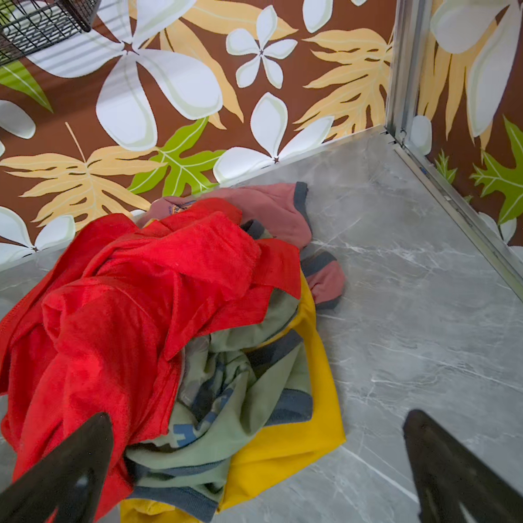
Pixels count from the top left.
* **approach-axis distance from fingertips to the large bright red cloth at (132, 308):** 107 mm.
